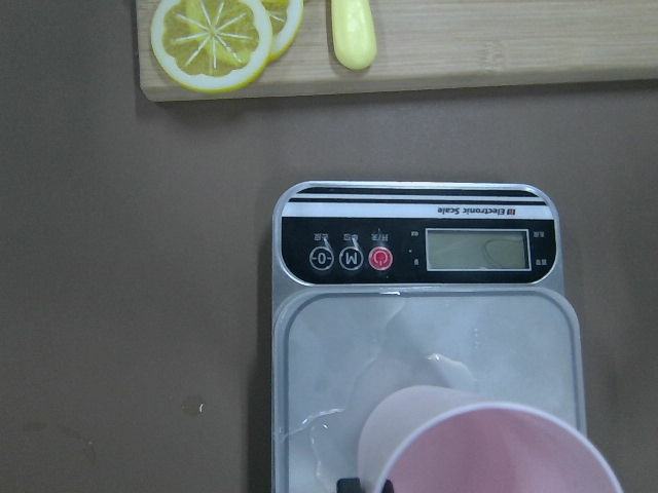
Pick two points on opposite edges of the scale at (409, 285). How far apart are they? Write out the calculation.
Physical size ≈ 14.3 cm
Edge pixels: (272, 337), (579, 337)
Apparent size = 579 - 272 = 307 px
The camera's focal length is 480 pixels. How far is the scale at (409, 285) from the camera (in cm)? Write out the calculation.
Depth = focal length * physical size / apparent size = 480 * 14.3 / 307 = 22.4 cm
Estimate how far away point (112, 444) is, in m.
0.231
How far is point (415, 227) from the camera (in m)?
0.238
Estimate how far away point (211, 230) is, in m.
0.248
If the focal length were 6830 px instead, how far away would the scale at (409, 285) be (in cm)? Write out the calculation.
Depth = focal length * physical size / apparent size = 6830 * 14.3 / 307 = 318.1 cm
